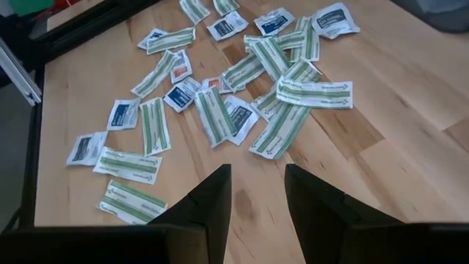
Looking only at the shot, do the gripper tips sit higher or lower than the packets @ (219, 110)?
Lower.

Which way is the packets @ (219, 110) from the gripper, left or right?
Left.

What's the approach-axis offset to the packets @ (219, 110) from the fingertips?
0.189 meters.

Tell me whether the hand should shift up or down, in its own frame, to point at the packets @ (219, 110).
Down.

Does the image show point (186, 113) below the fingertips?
No.

